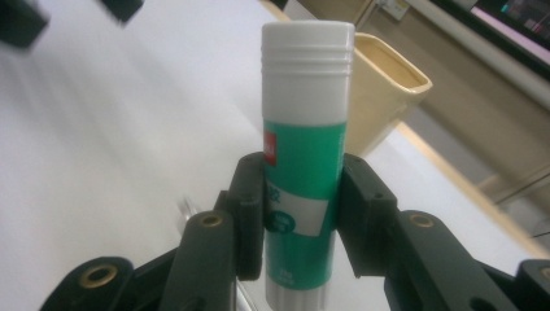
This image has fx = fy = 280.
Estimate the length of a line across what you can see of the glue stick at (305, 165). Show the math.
Real size ≈ 2.3 cm
Opposite edges: (265, 165), (341, 165)
Apparent size = 341 - 265 = 76 px
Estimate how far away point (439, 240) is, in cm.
6.1
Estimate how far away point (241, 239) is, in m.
0.072
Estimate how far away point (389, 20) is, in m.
1.305
